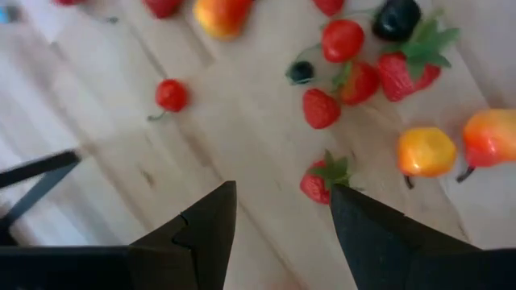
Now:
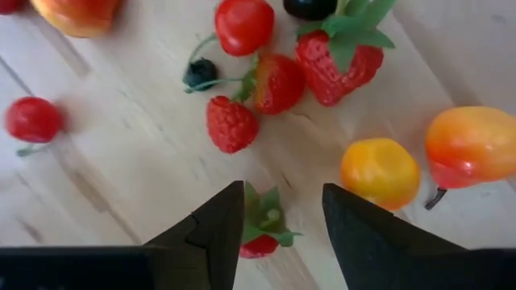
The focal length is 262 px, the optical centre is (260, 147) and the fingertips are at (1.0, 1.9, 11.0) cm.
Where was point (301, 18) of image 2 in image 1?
[385, 40]
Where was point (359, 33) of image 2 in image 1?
[429, 56]
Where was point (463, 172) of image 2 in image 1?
[490, 154]
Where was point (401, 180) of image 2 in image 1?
[441, 159]
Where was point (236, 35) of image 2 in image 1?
[336, 48]
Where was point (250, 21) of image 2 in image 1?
[348, 40]
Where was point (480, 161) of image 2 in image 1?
[503, 148]
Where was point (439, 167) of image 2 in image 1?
[471, 151]
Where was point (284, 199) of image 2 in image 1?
[350, 167]
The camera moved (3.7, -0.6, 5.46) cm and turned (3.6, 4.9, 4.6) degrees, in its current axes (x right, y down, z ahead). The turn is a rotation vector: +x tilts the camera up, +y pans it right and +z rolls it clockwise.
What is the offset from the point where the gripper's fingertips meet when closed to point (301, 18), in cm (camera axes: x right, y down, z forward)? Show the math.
In image 1: (385, 40)
Lens distortion: small
Corrected for the turn = (385, 40) rotated by (-3.6, -4.9, -4.6) degrees = (348, 54)
Shift in x = 348 - 301 = 47 px
Pixels from centre = 348 - 260 = 88 px
Depth = (focal length × move right - pixels from centre × move ahead) / shift = (262 × 3.7 - 88 × 5.46) / 47 = (969.4 - 480.48) / 47 = 488.92 / 47 = 10.4 cm
Right of the camera = (x - centre x) × depth / focal length = (301 - 260) × 10.4 / 262 = 1.6 cm
Down from the camera = (y - centre y) × depth / focal length = (18 - 147) × 10.4 / 262 = -5.1 cm
From the fingertips = (right, down, depth) - fingertips = (1.6, -5.1, 10.4) - (1.0, 1.9, 11.0) = (0.6, -7.0, -0.6) cm
Between the fingers? no
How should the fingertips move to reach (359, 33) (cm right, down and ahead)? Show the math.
In image 1: (429, 56)
Lens distortion: small
Corrected for the turn = (429, 56) rotated by (-3.6, -4.9, -4.6) degrees = (389, 66)
Shift in y = 66 - 33 = 33 px
Pixels from centre = 66 - 147 = -81 px
Depth = (focal length × move down - pixels from centre × move ahead) / shift = (262 × (-0.6) - (-81) × 5.46) / 33 = (-157.2 - (-442.26)) / 33 = 285.06 / 33 = 8.6 cm
Right of the camera = (x - centre x) × depth / focal length = (359 - 260) × 8.6 / 262 = 3.2 cm
Down from the camera = (y - centre y) × depth / focal length = (33 - 147) × 8.6 / 262 = -3.7 cm
From the fingertips = (right, down, depth) - fingertips = (3.2, -3.7, 8.6) - (1.0, 1.9, 11.0) = (2.2, -5.6, -2.4) cm
Between the fingers? no
